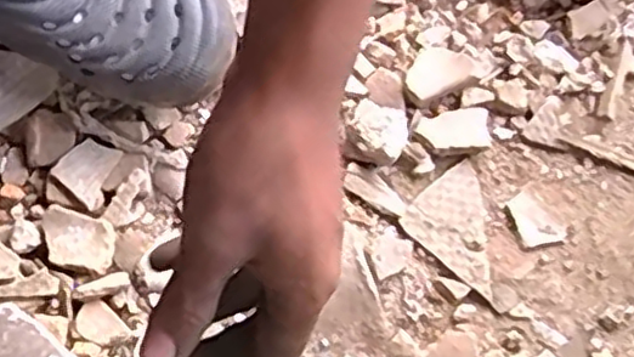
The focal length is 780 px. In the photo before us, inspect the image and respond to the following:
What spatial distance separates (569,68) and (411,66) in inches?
4.22

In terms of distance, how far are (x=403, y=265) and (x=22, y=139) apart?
0.258m

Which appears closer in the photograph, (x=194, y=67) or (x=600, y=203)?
(x=194, y=67)

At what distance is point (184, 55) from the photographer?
0.461m

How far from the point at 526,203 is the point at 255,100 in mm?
290

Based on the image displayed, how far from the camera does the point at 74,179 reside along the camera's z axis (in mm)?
481

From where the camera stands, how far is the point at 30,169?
1.604 ft

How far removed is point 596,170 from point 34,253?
365 millimetres

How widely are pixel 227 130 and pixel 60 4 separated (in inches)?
8.43

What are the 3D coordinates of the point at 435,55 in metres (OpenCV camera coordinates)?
(0.081, -0.086, 0.549)

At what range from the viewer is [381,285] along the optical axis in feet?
1.599

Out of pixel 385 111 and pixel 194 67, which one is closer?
pixel 194 67

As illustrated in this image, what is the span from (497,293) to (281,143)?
26.3 centimetres

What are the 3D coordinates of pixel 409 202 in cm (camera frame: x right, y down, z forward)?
(5.8, 1.4, 50.9)

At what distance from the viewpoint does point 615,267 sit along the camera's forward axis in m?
0.512

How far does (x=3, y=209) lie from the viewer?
1.582 feet

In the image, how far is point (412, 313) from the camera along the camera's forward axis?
48.8 centimetres

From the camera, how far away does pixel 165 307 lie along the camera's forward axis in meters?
0.308

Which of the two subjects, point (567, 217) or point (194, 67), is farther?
point (567, 217)

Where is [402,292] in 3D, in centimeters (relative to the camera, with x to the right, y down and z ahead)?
(5.1, 6.9, 49.1)

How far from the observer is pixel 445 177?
0.520m
